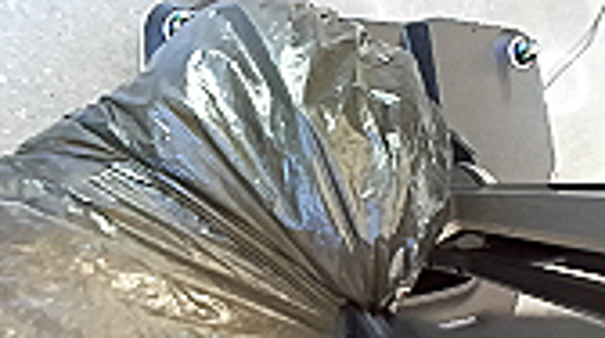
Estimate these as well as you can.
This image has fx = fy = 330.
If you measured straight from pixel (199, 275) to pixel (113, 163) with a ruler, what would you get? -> They're about 6.2 cm apart.
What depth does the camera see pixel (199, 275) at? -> 12.2 cm from the camera.
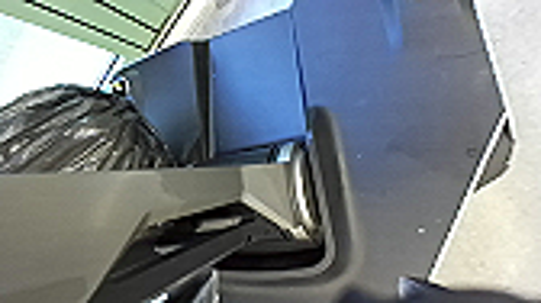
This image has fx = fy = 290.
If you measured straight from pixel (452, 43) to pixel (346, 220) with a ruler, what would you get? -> They're about 25.7 cm apart.
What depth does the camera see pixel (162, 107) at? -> 54.9 cm from the camera.
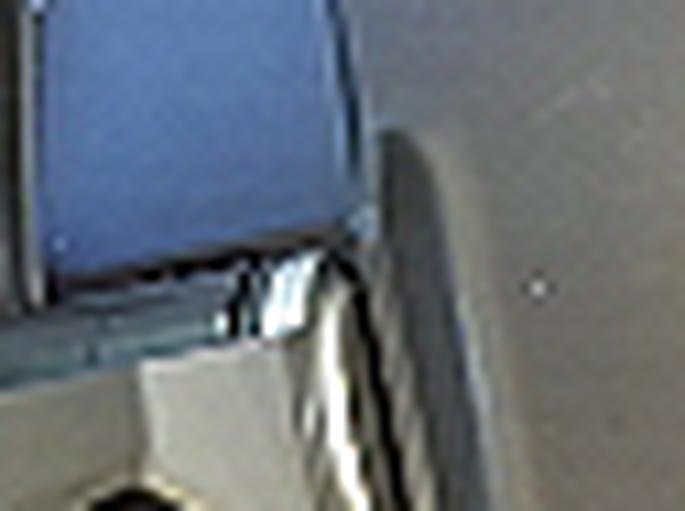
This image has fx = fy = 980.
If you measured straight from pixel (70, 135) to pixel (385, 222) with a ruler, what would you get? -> They're about 20.3 cm apart.
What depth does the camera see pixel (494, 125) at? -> 39.9 cm from the camera.
